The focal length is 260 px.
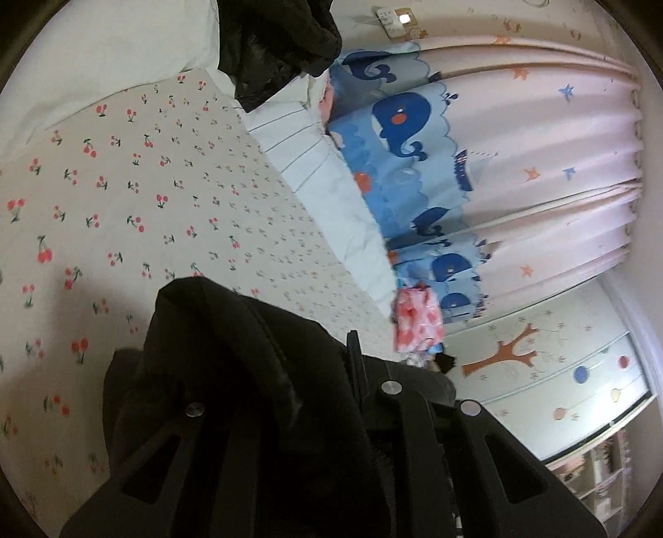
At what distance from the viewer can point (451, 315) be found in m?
1.552

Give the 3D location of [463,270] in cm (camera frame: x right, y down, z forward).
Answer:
(65.1, -3.2, 114.9)

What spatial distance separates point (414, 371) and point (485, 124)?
108.2 cm

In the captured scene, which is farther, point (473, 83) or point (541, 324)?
point (541, 324)

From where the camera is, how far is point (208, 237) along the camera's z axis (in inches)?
9.68

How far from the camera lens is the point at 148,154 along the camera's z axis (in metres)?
0.171

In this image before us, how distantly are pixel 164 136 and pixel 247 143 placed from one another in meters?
0.212

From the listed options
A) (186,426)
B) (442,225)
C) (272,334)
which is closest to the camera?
(186,426)

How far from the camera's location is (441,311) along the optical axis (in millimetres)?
1524

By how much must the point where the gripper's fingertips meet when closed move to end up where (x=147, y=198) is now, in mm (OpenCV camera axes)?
(-159, -103, 40)

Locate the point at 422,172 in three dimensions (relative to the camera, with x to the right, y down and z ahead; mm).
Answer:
(368, -424, 932)

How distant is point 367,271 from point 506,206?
85.5 cm

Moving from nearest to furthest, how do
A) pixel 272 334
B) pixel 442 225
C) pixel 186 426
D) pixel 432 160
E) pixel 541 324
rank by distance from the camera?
pixel 186 426 → pixel 272 334 → pixel 432 160 → pixel 442 225 → pixel 541 324

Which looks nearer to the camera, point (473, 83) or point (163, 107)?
point (163, 107)

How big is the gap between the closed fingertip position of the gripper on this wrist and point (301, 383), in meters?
0.058

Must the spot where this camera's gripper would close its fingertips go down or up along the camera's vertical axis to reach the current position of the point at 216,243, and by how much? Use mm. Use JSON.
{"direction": "up", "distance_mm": 71}

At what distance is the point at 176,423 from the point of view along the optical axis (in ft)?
0.186

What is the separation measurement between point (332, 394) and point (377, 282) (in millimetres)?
831

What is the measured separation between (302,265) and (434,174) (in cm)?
78.4

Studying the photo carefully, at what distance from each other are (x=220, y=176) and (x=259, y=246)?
0.367 feet

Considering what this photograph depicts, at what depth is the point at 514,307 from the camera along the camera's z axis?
4.997 feet

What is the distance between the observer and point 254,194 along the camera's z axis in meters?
0.369

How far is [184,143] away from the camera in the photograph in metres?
0.223

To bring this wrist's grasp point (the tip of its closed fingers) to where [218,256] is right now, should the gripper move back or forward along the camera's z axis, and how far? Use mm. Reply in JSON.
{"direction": "forward", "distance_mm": 127}

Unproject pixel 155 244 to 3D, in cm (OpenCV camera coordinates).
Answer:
(-14.7, -2.7, 17.4)

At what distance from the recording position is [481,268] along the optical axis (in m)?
1.228
